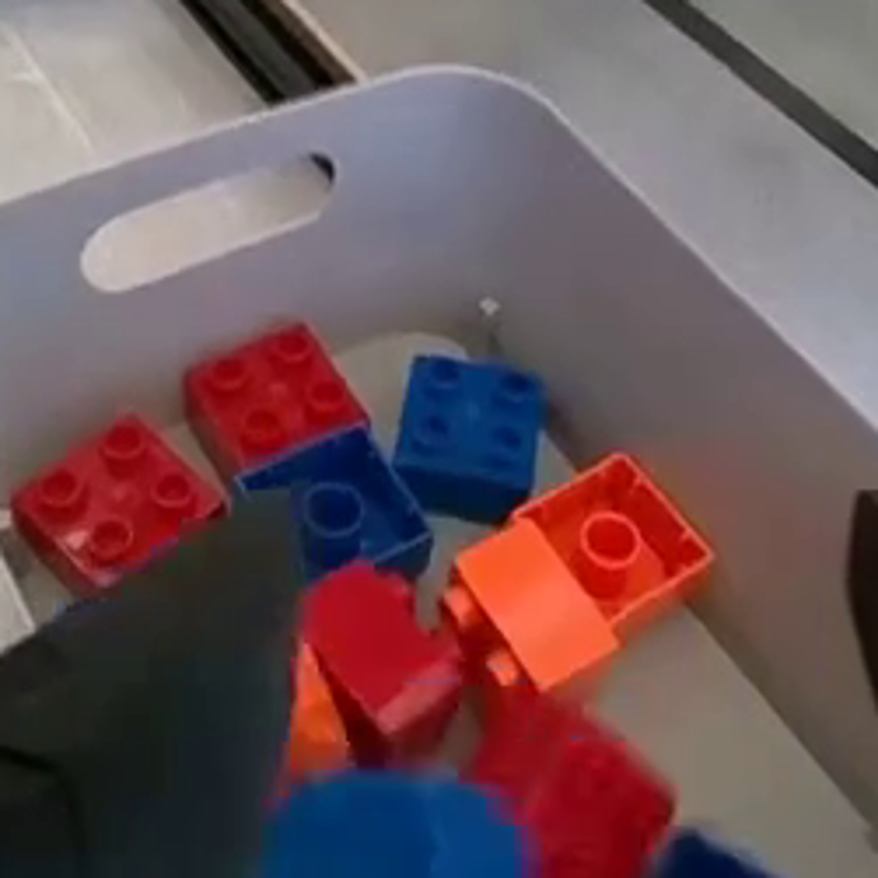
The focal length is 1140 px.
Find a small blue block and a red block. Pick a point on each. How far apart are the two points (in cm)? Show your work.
Small blue block: pixel (470, 432), depth ≈ 25.6 cm
Red block: pixel (393, 662), depth ≈ 20.9 cm
Gap in the image plane ≈ 4.2 cm
Depth gap = 25.6 − 20.9 = 4.7 cm
Distance = √(gap in the image plane² + depth gap²) = √(4.2² + 4.7²) = 6.3 cm
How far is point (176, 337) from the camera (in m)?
0.249
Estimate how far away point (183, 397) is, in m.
0.260
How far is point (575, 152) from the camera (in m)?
0.237
